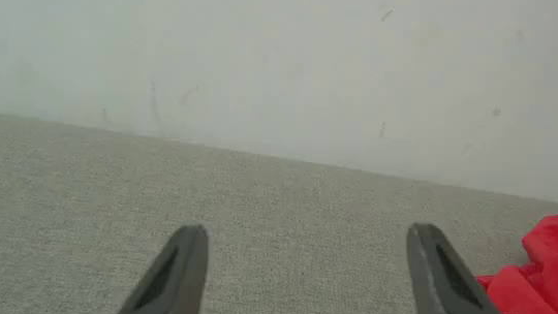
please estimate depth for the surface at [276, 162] Its depth is about 45.2 centimeters.
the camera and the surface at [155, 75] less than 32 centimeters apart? no
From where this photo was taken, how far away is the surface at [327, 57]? I'd say 56.0 centimeters.
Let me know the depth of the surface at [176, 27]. The camera is 55.7 centimeters from the surface at [176, 27].
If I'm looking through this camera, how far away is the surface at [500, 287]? 26.5 centimeters.
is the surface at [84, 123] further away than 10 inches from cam yes
